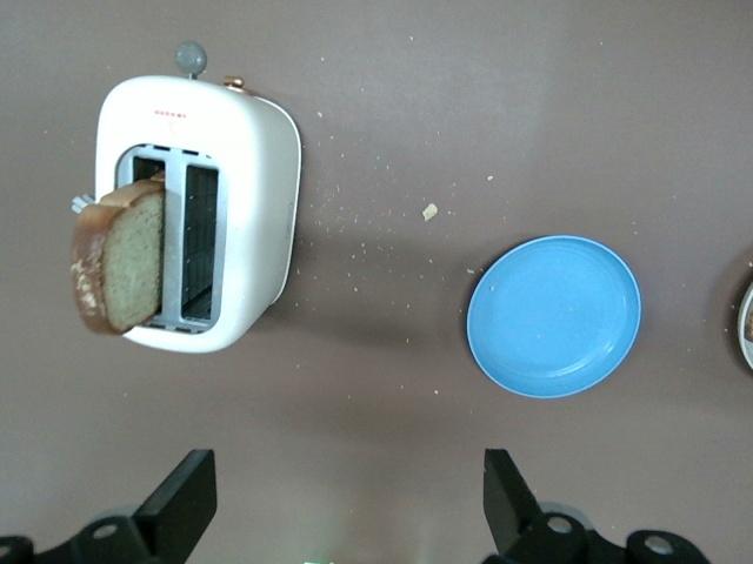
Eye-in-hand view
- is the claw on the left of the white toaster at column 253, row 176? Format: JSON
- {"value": false}
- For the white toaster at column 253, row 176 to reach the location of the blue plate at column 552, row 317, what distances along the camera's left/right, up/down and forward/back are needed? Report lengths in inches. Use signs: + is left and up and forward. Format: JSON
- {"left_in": -11.8, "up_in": -4.8, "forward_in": 7.4}
